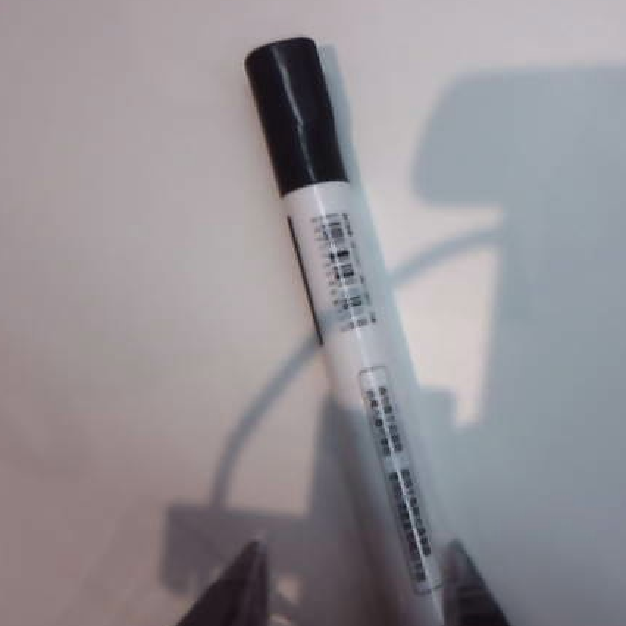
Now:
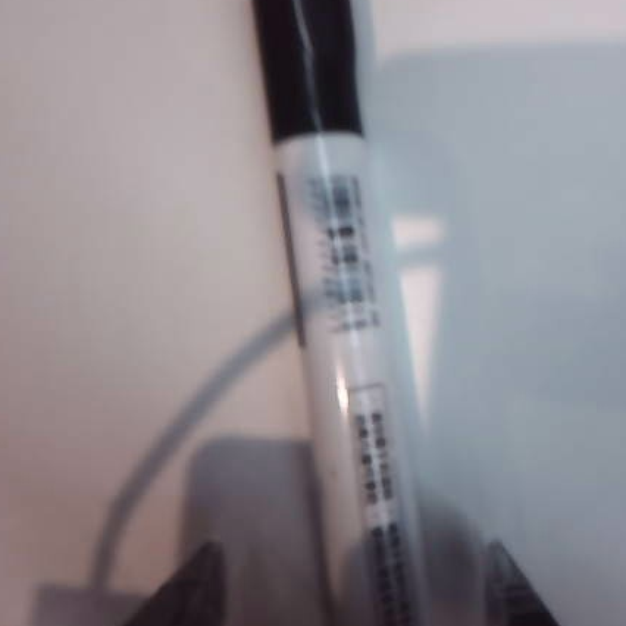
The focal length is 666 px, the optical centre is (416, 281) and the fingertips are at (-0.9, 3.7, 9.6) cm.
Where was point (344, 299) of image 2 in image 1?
[347, 304]
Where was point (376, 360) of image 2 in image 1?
[378, 348]
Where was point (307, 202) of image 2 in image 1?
[312, 235]
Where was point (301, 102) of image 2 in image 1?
[299, 161]
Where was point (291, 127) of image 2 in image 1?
[293, 182]
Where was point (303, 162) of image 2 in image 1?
[305, 206]
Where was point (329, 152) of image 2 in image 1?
[323, 197]
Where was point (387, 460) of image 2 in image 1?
[394, 422]
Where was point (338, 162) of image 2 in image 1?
[331, 204]
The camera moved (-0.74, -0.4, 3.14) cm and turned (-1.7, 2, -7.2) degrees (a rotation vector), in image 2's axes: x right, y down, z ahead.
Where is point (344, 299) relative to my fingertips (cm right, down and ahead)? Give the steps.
Match in image 1: (347, 304)
Lens distortion: small
Without the rotation = (347, 304) rotated by (1.7, -2, 7.2) degrees = (322, 274)
Parallax in y = 274 − 299 = -25 px
Pixels from centre = 274 − 281 = -7 px
Depth = (focal length × move down − pixels from centre × move ahead) / parallax = (666 × (-0.4) − (-7) × 3.14) / (-25) = (-266.4 − (-21.98)) / (-25) = -244.42 / (-25) = 9.8 cm
Right of the camera = (x − centre x) × depth / focal length = (344 − 416) × 9.8 / 666 = -1.1 cm
Down from the camera = (y − centre y) × depth / focal length = (299 − 281) × 9.8 / 666 = 0.3 cm
Offset = (right, down, depth) − fingertips = (-1.1, 0.3, 9.8) − (-0.9, 3.7, 9.6) = (-0.2, -3.4, 0.2) cm
Between the fingers? no
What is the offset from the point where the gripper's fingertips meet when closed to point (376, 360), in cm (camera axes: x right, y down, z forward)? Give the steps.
Match in image 1: (378, 348)
Lens distortion: small
Without the rotation = (378, 348) rotated by (1.7, -2, 7.2) degrees = (348, 322)
Parallax in y = 322 − 360 = -38 px
Pixels from centre = 322 − 281 = 41 px
Depth = (focal length × move down − pixels from centre × move ahead) / parallax = (666 × (-0.4) − 41 × 3.14) / (-38) = (-266.4 − 128.74) / (-38) = -395.14 / (-38) = 10.4 cm
Right of the camera = (x − centre x) × depth / focal length = (376 − 416) × 10.4 / 666 = -0.6 cm
Down from the camera = (y − centre y) × depth / focal length = (360 − 281) × 10.4 / 666 = 1.2 cm
Offset = (right, down, depth) − fingertips = (-0.6, 1.2, 10.4) − (-0.9, 3.7, 9.6) = (0.3, -2.5, 0.8) cm
Between the fingers? no
